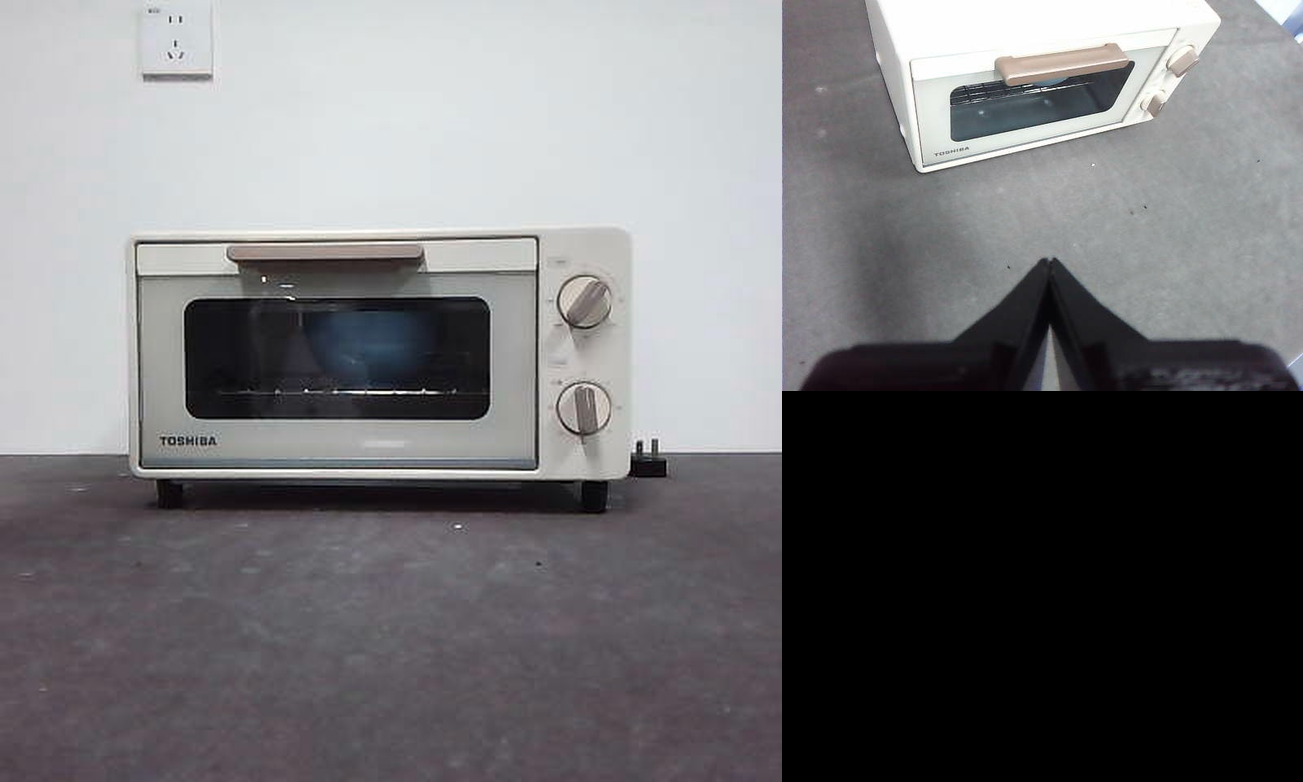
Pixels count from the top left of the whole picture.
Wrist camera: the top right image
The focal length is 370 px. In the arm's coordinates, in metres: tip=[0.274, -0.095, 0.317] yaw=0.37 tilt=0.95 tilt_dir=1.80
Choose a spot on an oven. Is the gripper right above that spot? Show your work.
Oven: pixel (1027, 77)
Going straight down, the gripper lands at: (991, 389)
Offset right in the picture ≈ 0.001 m
Offset up in the picture ≈ 0.230 m
Picture right, in the arm's axes = (cos(yaw), sin(yaw)) = (cos(0.37), sin(0.37)) = (0.932, 0.362)
Picture up, in the arm's axes = (-sin(yaw), cos(yaw)) = (-0.362, 0.932)
Move = offset right · picture right + offset up · picture up = 0.001 · (0.932, 0.362) + 0.230 · (-0.362, 0.932) = (-0.082, 0.215) m
New position = tip + move = (0.274, -0.095) + (-0.082, 0.215) = (0.192, 0.120) m
Length of the move = √((-0.082)² + 0.215²) = 0.230 m
Lined up (within 0.02 m)? 0.230 ≥ 0.02, so no
